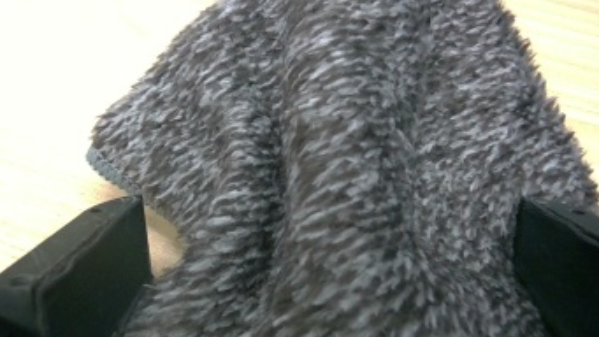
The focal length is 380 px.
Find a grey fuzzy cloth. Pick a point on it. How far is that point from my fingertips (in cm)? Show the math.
Where the fingertips would meet: at (322, 206), depth ≈ 11.2 cm
Grey fuzzy cloth: at (343, 150), depth ≈ 5.9 cm
Forward = object depth - fingertip depth = 5.9 - 11.2 = -5.3 cm
Right of the fingertips ≈ -0.1 cm
Down from the fingertips ≈ -1.2 cm
Distance = √(forward² + right² + down²) = √((-5.3)² + (-0.1)² + (-1.2)²) = 5.4 cm
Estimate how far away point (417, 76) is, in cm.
8.2
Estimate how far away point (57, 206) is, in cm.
10.6
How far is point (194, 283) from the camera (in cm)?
6.4
